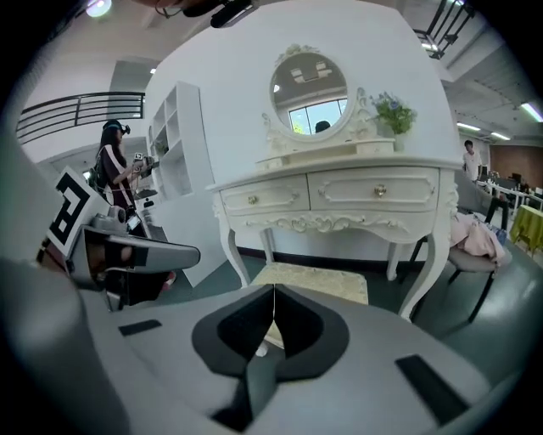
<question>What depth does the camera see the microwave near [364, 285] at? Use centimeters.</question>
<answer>I'd need a view that shows the microwave, and this one doesn't.</answer>
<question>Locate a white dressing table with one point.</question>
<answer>[339, 200]</answer>
